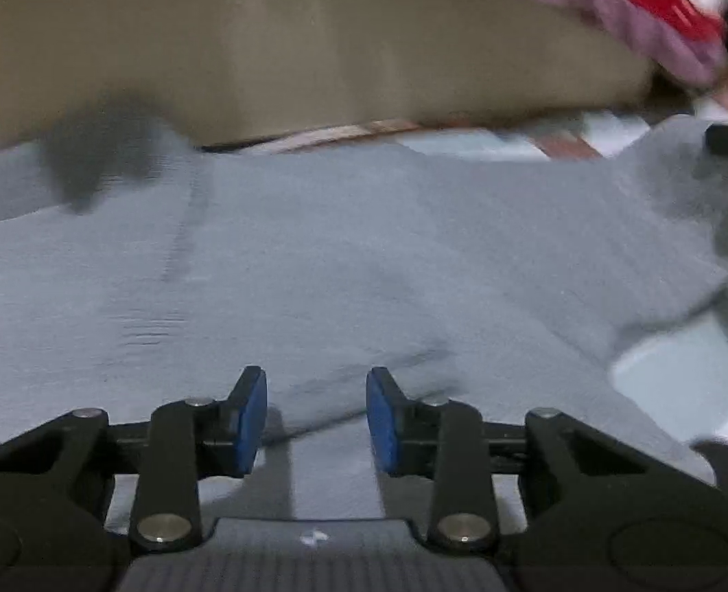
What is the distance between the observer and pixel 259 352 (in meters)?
0.201

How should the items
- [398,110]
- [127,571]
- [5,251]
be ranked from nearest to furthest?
[127,571]
[5,251]
[398,110]

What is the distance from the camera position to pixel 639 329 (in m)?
0.270

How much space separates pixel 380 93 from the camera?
1.243ft

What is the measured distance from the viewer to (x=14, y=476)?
61 millimetres

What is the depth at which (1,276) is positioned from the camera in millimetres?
219

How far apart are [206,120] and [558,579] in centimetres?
34.6

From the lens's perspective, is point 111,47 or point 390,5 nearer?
point 111,47

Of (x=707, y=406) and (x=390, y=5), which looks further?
(x=390, y=5)

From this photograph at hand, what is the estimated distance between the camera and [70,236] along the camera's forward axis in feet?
0.830

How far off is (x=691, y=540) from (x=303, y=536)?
55 millimetres

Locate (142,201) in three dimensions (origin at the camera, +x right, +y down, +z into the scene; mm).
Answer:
(-129, -55, 272)

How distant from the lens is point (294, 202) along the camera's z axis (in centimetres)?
26.6

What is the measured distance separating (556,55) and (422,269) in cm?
32.9

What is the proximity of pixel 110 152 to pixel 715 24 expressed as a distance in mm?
556

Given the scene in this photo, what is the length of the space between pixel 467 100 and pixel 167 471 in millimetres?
422

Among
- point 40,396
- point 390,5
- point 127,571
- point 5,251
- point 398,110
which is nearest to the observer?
point 127,571

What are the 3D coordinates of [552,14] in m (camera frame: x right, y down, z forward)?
(0.179, -0.251, 0.388)

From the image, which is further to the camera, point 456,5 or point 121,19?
point 456,5

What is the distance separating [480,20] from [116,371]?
0.372 metres

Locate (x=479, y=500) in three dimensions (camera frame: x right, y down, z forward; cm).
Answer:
(1.8, 3.1, 7.1)

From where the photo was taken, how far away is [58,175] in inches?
10.73

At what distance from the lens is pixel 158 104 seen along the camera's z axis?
30.3cm
